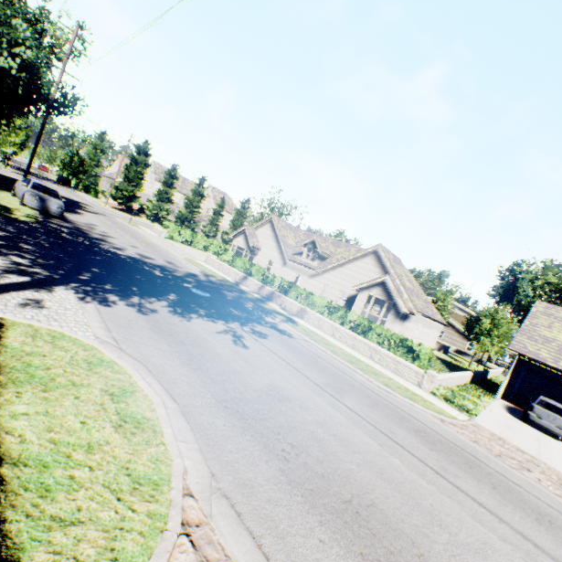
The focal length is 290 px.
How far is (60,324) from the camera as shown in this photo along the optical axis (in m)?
6.05

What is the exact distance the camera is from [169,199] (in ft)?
169

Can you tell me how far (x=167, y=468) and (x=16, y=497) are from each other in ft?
4.70

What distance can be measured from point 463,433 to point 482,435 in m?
1.23

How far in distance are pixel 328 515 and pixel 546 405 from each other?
1804cm

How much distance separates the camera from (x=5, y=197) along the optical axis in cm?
1721

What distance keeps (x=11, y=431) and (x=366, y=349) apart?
14389mm

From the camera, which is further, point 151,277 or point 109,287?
point 151,277

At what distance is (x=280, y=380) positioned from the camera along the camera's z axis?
7.92 m

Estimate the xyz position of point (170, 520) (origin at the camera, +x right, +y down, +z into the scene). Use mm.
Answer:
(-1146, 2481, 3034)

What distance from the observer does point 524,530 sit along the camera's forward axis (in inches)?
224

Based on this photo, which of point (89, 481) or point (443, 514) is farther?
point (443, 514)

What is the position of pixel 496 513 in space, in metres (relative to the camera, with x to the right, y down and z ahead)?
(4.34, 4.67, 5.88)

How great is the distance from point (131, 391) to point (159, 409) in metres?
0.59

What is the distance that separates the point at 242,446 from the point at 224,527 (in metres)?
1.44

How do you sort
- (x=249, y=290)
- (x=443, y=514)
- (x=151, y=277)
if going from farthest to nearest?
(x=249, y=290) → (x=151, y=277) → (x=443, y=514)

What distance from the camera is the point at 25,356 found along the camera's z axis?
4551mm

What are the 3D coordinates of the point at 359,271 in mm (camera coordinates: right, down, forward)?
(7457, -860, 27738)

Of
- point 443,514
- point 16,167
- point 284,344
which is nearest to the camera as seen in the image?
point 443,514

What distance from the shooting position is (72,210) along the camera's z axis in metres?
24.8

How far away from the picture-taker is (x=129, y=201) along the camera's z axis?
47.5m

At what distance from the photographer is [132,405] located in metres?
4.48

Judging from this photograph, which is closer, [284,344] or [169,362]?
[169,362]
